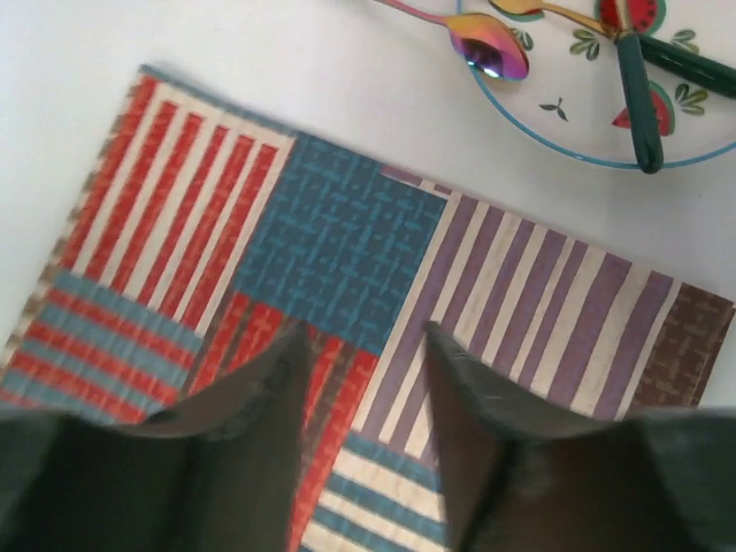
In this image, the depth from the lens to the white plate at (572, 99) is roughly 274 millimeters.
